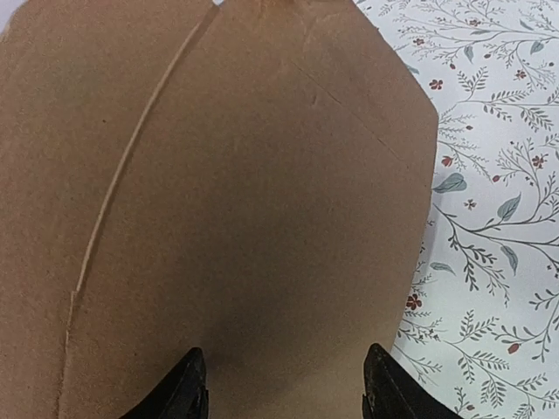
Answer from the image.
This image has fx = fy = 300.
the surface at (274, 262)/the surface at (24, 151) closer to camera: the surface at (24, 151)
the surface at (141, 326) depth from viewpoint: 8 cm
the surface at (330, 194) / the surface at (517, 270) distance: 20 cm
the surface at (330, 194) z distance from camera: 13 cm
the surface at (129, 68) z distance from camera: 8 cm
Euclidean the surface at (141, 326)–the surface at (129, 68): 8 cm
